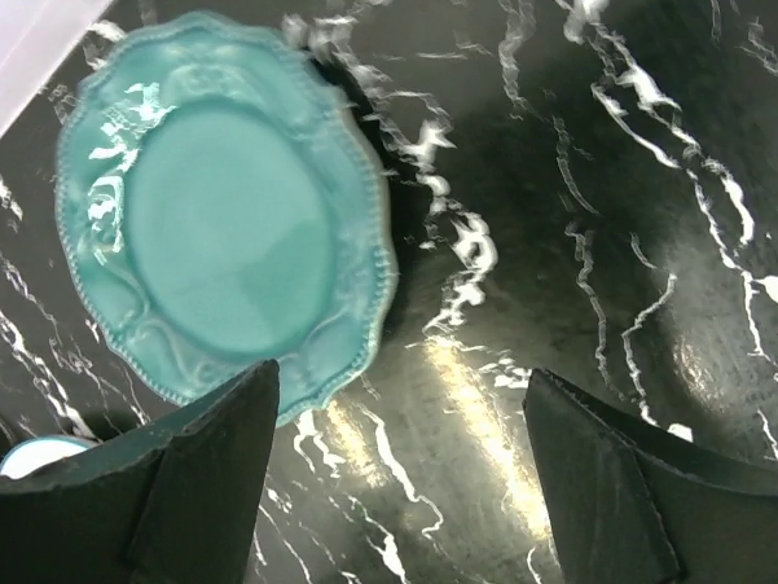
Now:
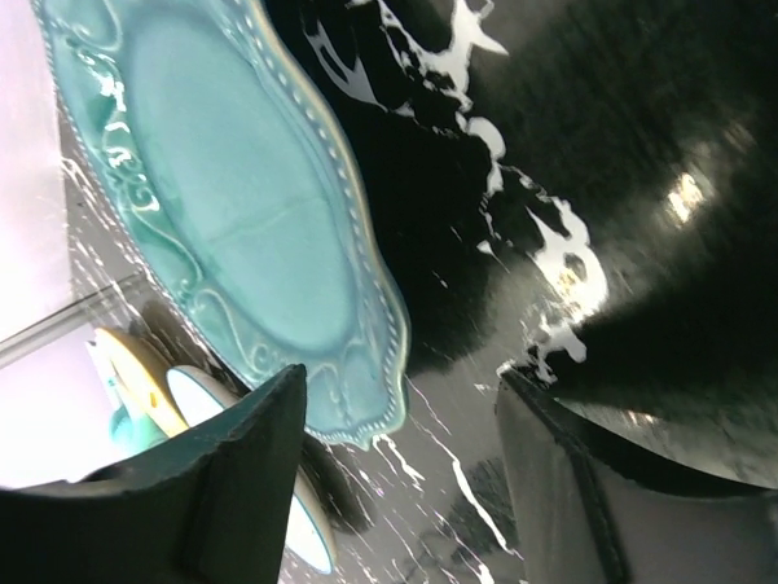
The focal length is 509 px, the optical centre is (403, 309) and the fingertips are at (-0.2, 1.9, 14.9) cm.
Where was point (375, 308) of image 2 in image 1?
[369, 273]
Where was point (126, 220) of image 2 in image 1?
[81, 262]
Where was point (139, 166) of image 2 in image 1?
[117, 214]
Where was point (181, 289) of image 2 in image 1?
[124, 321]
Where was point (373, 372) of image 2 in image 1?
[351, 330]
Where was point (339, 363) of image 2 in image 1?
[302, 348]
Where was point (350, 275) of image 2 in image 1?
[333, 268]
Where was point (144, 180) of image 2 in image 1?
[115, 226]
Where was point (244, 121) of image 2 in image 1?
[266, 175]
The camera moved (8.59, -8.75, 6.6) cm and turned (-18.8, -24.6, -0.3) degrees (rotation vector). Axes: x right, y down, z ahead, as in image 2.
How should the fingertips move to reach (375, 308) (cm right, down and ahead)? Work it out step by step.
Same point in image 1: (369, 273)
Lens distortion: small
Corrected for the turn = (369, 273) rotated by (18.8, 24.6, 0.3) degrees = (606, 83)
Parallax in x = 606 - 375 = 231 px
Pixels from centre = 606 - 403 = 203 px
Depth = (focal length * move right - pixels from centre * move ahead) / parallax = (509 * 8.59 - 203 * 6.6) / 231 = (4372.31 - 1339.8) / 231 = 3032.51 / 231 = 13.1 cm
Right of the camera = (x - centre x) * depth / focal length = (375 - 403) * 13.1 / 509 = -0.7 cm
Down from the camera = (y - centre y) * depth / focal length = (308 - 309) * 13.1 / 509 = 0.0 cm
Offset = (right, down, depth) - fingertips = (-0.7, 0.0, 13.1) - (-0.2, 1.9, 14.9) = (-0.5, -1.9, -1.8) cm
Between the fingers? no
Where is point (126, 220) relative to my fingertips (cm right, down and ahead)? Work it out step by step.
Same point in image 1: (81, 262)
Lens distortion: small
Corrected for the turn = (81, 262) rotated by (18.8, 24.6, 0.3) degrees = (322, 100)
Parallax in x = 322 - 126 = 196 px
Pixels from centre = 322 - 403 = -81 px
Depth = (focal length * move right - pixels from centre * move ahead) / parallax = (509 * 8.59 - (-81) * 6.6) / 196 = (4372.31 - (-534.6)) / 196 = 4906.91 / 196 = 25.0 cm
Right of the camera: about -13.8 cm
Down from the camera: about -4.4 cm
Offset = (right, down, depth) - fingertips = (-13.8, -4.4, 25.0) - (-0.2, 1.9, 14.9) = (-13.6, -6.3, 10.1) cm
Between the fingers? no
